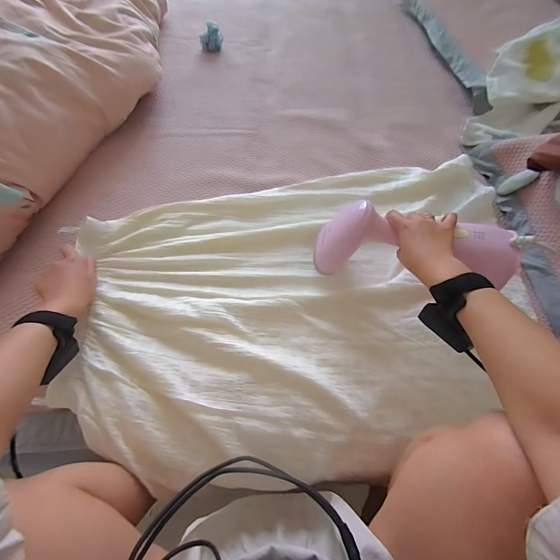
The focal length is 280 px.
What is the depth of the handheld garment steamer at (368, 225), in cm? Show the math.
Edges: (318, 234), (520, 253)
True size ≈ 31.8 cm
Size in the image = √((520 - 318)² + (253 - 234)²) = 203 px
Distance from the camera = focal length · true size / size in the image = 280 · 31.8 / 203 = 43.9 cm
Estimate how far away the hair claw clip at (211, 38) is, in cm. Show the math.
Edges: (211, 21), (211, 52)
True size ≈ 9.0 cm
Size in the image = 52 - 21 = 31 px
Distance from the camera = focal length · true size / size in the image = 280 · 9.0 / 31 = 81.3 cm
